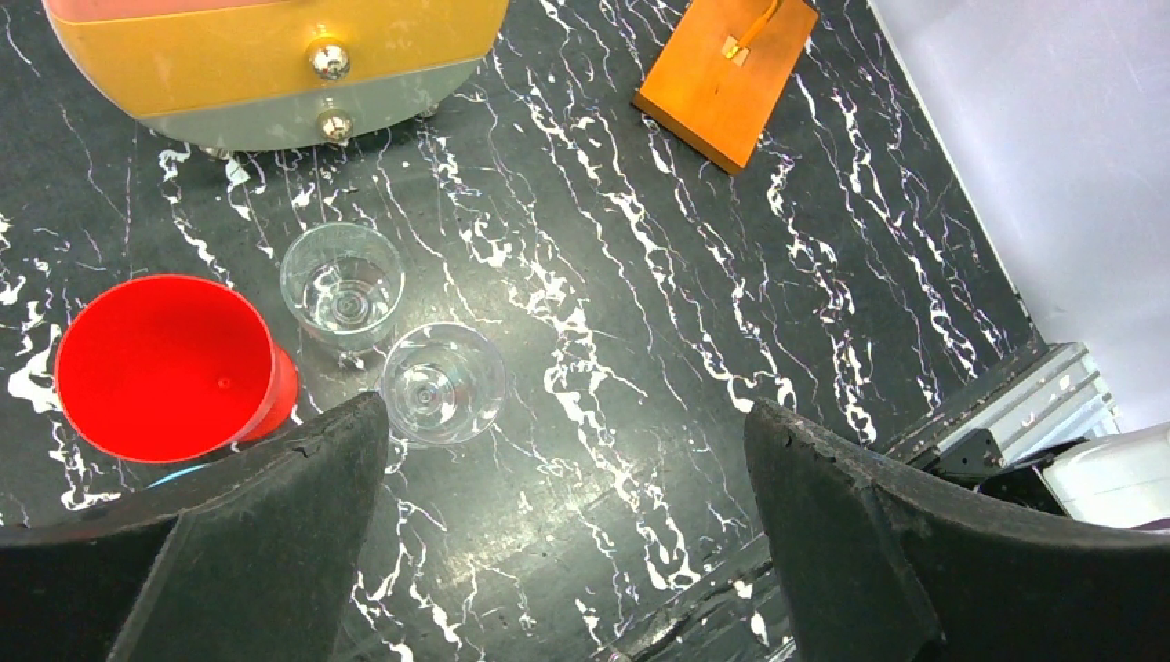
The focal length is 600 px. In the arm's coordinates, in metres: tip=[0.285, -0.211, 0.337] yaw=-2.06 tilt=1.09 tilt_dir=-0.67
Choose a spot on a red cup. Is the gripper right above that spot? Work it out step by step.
Red cup: at (177, 373)
Where the gripper would land: (431, 433)
Error right in the image: about -0.149 m
Error up in the image: about 0.031 m
Image right, in the arm's axes = (cos(yaw), sin(yaw)) = (cos(-2.06), sin(-2.06)) = (-0.470, -0.883)
Image up, in the arm's axes = (-sin(yaw), cos(yaw)) = (0.883, -0.470)
Move = error right * image right + error up * image up = -0.149 * (-0.470, -0.883) + 0.031 * (0.883, -0.470) = (0.097, 0.117) m
New position = tip + move = (0.285, -0.211) + (0.097, 0.117) = (0.382, -0.094) m
Distance to move = sqrt(0.097^2 + 0.117^2) = 0.152 m
Lined up (within 0.02 m)? 0.152 >= 0.02, so no
